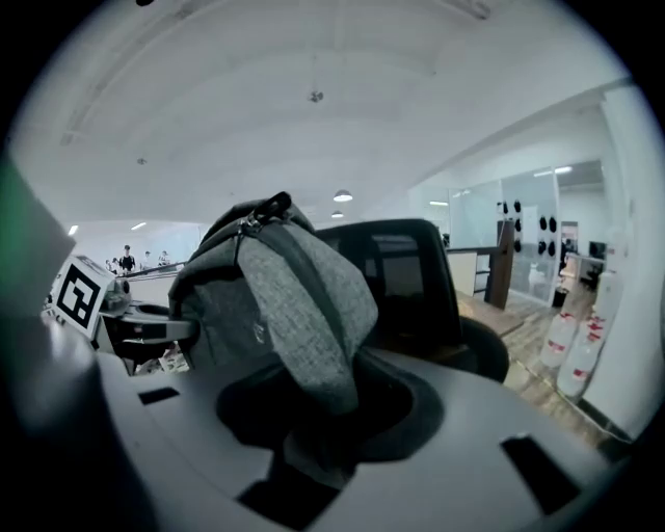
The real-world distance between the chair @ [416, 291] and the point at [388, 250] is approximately 0.07 metres.
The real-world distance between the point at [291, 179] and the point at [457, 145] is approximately 4.63 metres.
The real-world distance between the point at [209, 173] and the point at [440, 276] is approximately 5.44 metres.
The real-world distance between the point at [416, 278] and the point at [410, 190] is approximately 3.93 metres.
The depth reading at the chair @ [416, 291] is 0.18 metres.
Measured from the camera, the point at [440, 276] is 0.15 metres away.
